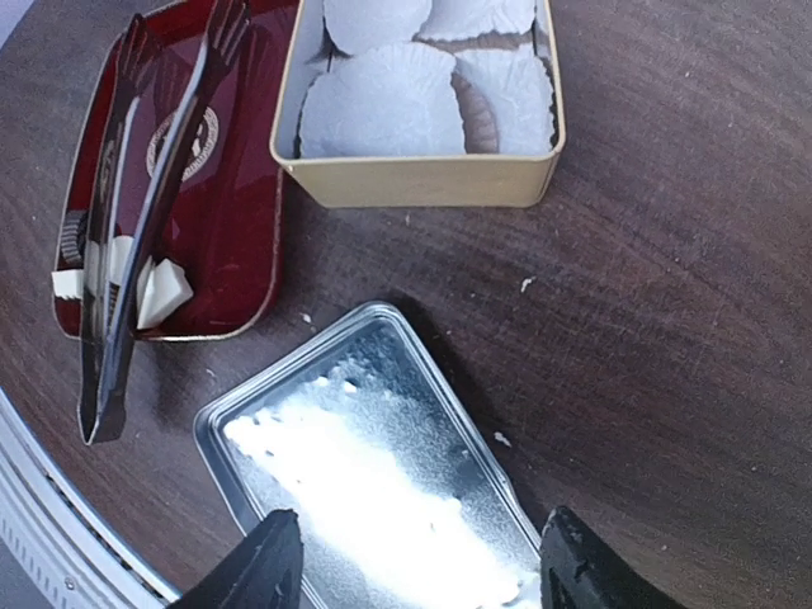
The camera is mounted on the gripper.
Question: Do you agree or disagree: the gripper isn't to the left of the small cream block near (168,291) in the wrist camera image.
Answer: agree

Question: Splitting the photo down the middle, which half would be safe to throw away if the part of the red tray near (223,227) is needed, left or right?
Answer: right

